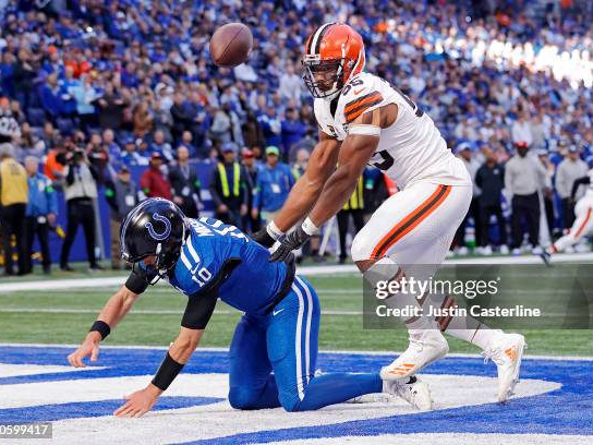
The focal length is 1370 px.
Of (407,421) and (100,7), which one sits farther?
(100,7)

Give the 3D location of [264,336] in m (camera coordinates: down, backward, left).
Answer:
(0.54, -6.47, 0.15)

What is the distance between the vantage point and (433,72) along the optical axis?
3467cm

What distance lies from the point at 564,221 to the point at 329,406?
66.1 ft

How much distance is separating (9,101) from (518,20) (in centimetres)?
2699

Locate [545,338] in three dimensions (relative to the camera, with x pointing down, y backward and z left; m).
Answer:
(0.87, -10.24, -1.87)

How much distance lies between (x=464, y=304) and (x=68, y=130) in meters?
10.0

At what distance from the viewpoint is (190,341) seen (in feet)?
19.1

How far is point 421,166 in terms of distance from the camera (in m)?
6.77

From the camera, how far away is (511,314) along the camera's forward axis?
13.1 m

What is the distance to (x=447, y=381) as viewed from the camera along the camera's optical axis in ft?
24.5

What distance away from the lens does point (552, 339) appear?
10.1 meters

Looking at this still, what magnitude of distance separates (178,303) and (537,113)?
22898mm

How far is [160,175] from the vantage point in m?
19.9

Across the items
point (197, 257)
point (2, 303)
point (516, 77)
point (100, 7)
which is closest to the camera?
point (197, 257)

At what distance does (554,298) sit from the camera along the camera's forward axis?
1393cm

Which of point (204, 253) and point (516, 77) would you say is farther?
point (516, 77)

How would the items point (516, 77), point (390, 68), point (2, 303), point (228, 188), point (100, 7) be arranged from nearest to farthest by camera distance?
1. point (2, 303)
2. point (228, 188)
3. point (100, 7)
4. point (390, 68)
5. point (516, 77)

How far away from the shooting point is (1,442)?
531 centimetres

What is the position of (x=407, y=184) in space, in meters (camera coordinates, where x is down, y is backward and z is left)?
(-0.19, -6.83, -0.55)

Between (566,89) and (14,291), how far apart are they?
89.5ft

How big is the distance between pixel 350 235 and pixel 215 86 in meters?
3.84
